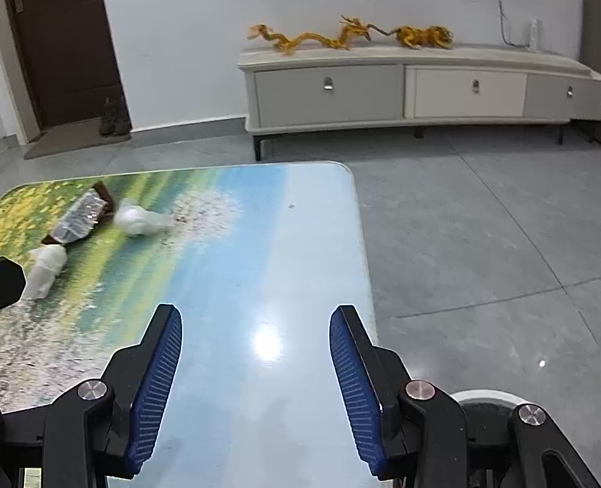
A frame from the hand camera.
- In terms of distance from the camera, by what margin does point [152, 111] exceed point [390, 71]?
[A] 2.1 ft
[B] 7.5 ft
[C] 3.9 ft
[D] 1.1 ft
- D
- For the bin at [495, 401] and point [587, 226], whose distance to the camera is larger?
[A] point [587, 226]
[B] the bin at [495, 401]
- A
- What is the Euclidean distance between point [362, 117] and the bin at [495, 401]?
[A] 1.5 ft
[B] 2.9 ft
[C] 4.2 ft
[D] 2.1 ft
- C
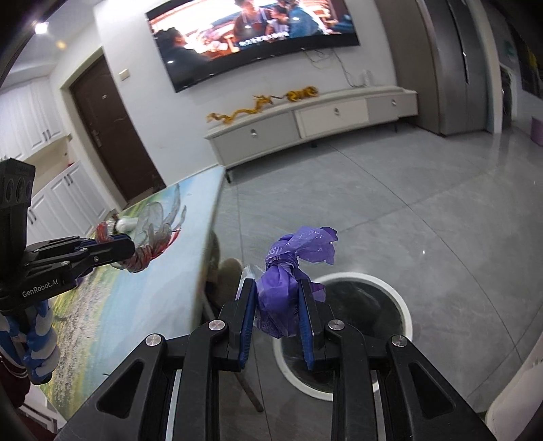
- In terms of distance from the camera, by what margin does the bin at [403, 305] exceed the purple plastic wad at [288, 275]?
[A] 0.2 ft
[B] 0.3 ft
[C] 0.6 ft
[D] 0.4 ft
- C
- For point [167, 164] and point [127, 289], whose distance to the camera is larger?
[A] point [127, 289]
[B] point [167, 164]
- B
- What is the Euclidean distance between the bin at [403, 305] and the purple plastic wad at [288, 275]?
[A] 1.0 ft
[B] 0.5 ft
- A
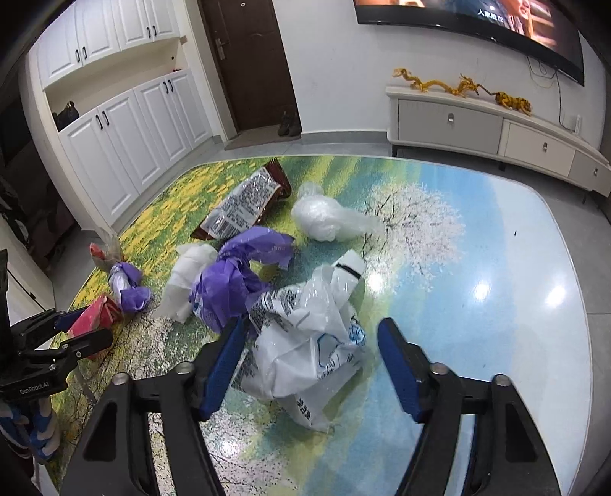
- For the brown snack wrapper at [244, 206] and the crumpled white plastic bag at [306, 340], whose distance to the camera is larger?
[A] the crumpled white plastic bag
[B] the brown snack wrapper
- B
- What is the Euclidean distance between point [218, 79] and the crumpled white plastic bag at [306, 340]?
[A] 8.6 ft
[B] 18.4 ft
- A
